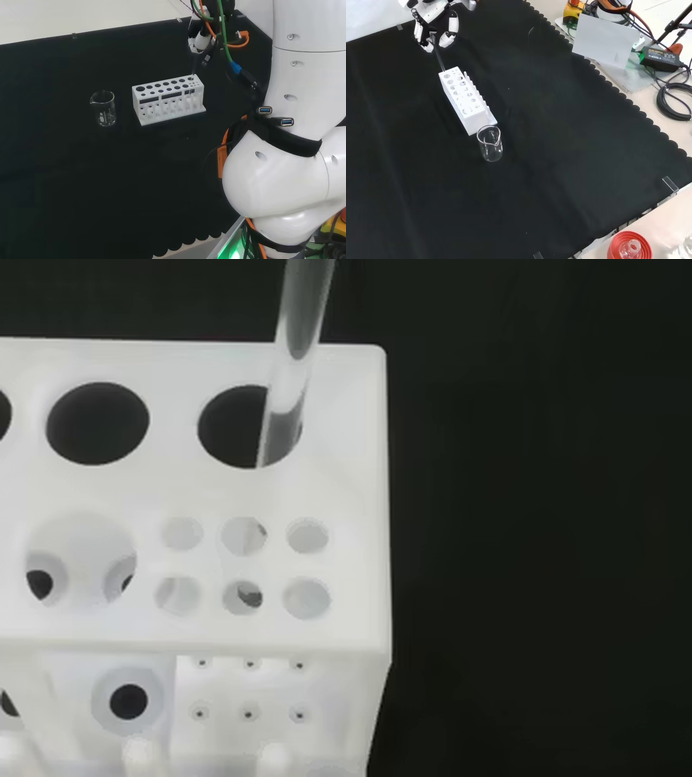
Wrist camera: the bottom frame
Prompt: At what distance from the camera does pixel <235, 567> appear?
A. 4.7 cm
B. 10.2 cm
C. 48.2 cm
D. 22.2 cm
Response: D. 22.2 cm

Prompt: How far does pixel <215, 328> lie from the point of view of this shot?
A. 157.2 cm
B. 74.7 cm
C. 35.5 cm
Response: C. 35.5 cm

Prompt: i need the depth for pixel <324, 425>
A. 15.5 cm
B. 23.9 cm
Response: B. 23.9 cm

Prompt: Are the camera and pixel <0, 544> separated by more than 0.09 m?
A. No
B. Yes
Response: B. Yes

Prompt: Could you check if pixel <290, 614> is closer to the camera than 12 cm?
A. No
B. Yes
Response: A. No

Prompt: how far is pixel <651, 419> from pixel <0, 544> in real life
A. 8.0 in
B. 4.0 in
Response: A. 8.0 in

